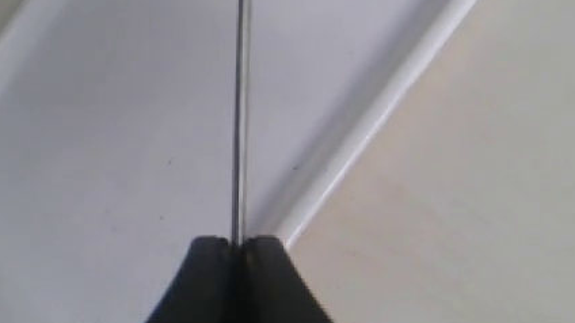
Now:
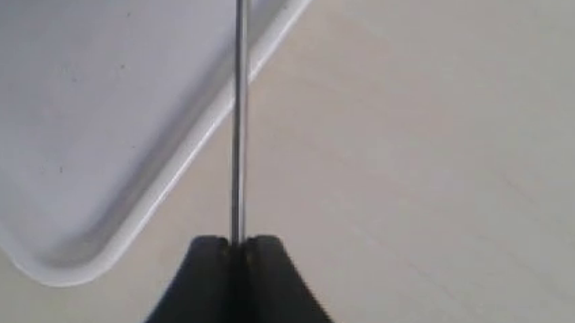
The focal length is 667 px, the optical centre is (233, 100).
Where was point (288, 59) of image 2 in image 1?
[330, 224]
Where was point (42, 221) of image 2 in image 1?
out of view
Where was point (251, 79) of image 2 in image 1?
[291, 244]
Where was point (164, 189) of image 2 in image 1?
out of view
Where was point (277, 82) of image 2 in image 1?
[318, 249]
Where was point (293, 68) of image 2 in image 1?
[336, 235]
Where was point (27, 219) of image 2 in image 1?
out of view
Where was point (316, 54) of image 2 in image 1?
[361, 222]
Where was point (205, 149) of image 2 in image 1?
hidden
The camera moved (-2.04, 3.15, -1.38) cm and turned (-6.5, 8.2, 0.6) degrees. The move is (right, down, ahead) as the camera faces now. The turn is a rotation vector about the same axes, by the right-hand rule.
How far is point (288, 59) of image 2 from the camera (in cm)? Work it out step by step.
Same point in image 1: (330, 224)
Lens distortion: small
With the camera's turn undone = (330, 224) rotated by (6.5, -8.2, -0.6) degrees = (234, 146)
Parallax in y = 146 - 59 = 87 px
Pixels from centre = 146 - 100 = 46 px
Depth = (focal length × move down - pixels from centre × move ahead) / parallax = (667 × 3.15 - 46 × (-1.38)) / 87 = (2101.05 - (-63.48)) / 87 = 2164.53 / 87 = 24.9 cm
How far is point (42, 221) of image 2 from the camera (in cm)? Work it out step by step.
Same point in image 1: out of view, so can't triangulate
Depth by eye ≈ 27.4 cm
